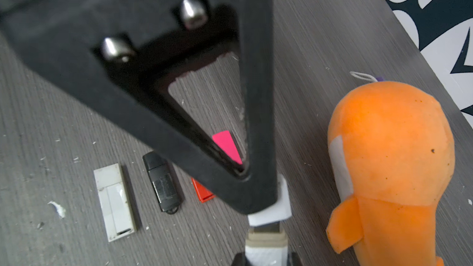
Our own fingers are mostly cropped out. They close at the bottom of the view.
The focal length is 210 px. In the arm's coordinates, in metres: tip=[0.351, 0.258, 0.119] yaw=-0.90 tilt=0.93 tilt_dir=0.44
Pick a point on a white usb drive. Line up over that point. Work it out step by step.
White usb drive: pixel (266, 250)
Where the gripper would land: (269, 263)
Offset right in the image: about -0.004 m
Offset up in the image: about 0.005 m
Image right, in the arm's axes = (cos(yaw), sin(yaw)) = (cos(-0.90), sin(-0.90)) = (0.622, -0.783)
Image up, in the arm's axes = (-sin(yaw), cos(yaw)) = (0.783, 0.622)
Move = offset right * image right + offset up * image up = -0.004 * (0.622, -0.783) + 0.005 * (0.783, 0.622) = (0.001, 0.006) m
New position = tip + move = (0.351, 0.258) + (0.001, 0.006) = (0.352, 0.264) m
Distance to move = sqrt(0.001^2 + 0.006^2) = 0.006 m
Lined up before moving (within 0.02 m)? 0.006 < 0.02, so yes
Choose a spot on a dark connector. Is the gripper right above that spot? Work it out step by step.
Dark connector: pixel (265, 228)
Where the gripper would land: (269, 263)
Offset right in the image: about -0.004 m
Offset up in the image: about 0.012 m
Image right, in the arm's axes = (cos(yaw), sin(yaw)) = (cos(-0.90), sin(-0.90)) = (0.622, -0.783)
Image up, in the arm's axes = (-sin(yaw), cos(yaw)) = (0.783, 0.622)
Move = offset right * image right + offset up * image up = -0.004 * (0.622, -0.783) + 0.012 * (0.783, 0.622) = (0.007, 0.011) m
New position = tip + move = (0.351, 0.258) + (0.007, 0.011) = (0.358, 0.269) m
Distance to move = sqrt(0.007^2 + 0.011^2) = 0.013 m
Lined up (within 0.02 m)? 0.013 < 0.02, so yes
